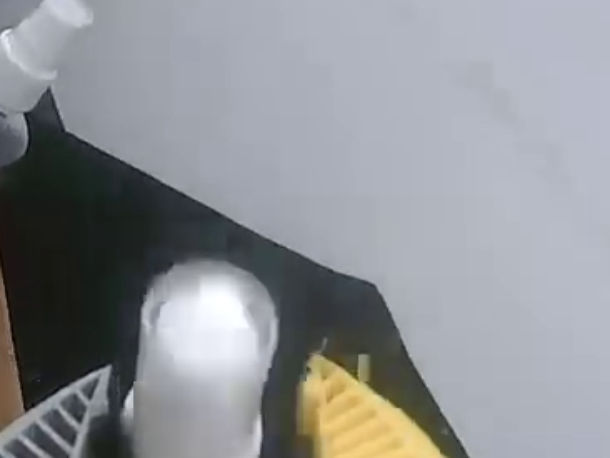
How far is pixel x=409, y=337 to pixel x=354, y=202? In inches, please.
I'd say 5.5 in.
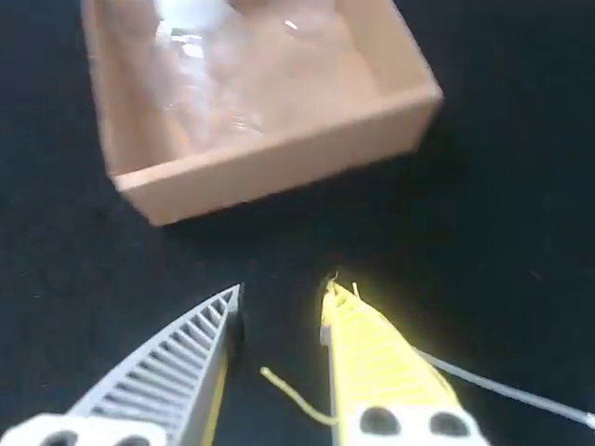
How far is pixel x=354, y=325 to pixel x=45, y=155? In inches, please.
I'd say 9.2 in.
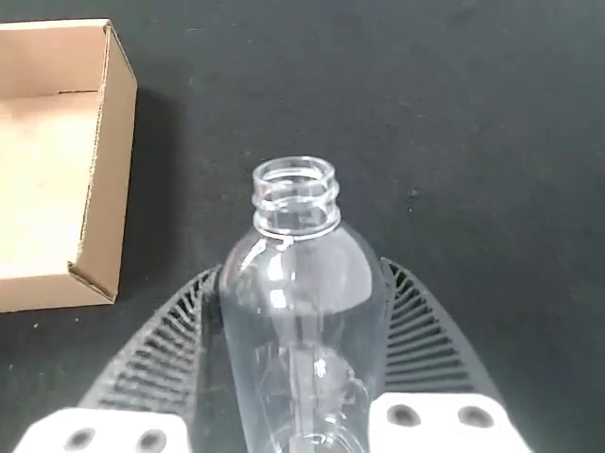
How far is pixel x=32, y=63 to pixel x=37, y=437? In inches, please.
I'd say 10.3 in.
